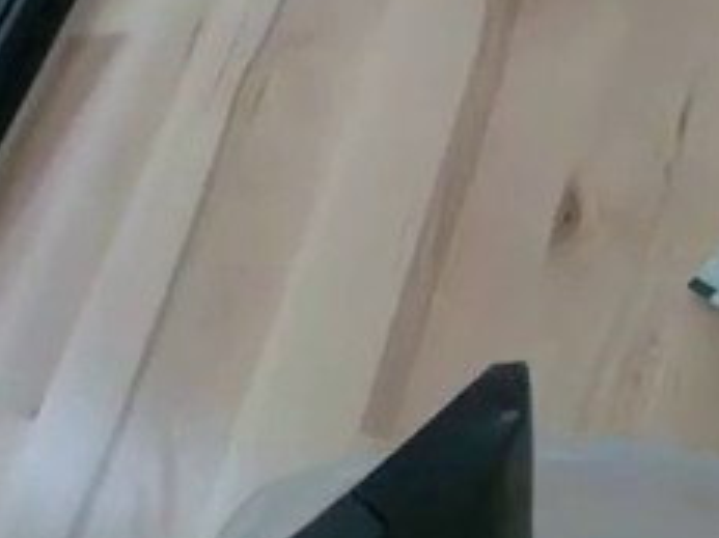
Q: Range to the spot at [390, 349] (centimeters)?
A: About 28.6 cm
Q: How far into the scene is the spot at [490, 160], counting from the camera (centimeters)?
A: About 29.4 cm
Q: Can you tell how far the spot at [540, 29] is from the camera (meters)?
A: About 0.306 m
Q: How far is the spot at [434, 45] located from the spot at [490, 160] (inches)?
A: About 2.2 in
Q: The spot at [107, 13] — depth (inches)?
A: About 17.9 in
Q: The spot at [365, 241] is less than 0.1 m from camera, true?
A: No
